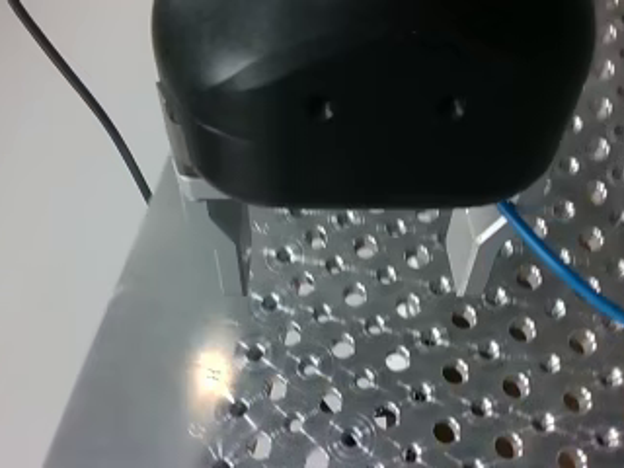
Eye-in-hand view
Query: At what distance from the camera does point (451, 301) appear?
Result: ~217 millimetres
Query: Tell me the distance from the viewpoint to point (617, 158).
Result: ~236 millimetres
Query: Point (451, 301) and point (320, 422): distance?
Result: ~64 millimetres
Query: Say the depth of point (394, 229).
Result: ~234 millimetres
Query: Estimate the real-world distance between point (470, 426) and point (121, 94).
Result: ~221 millimetres
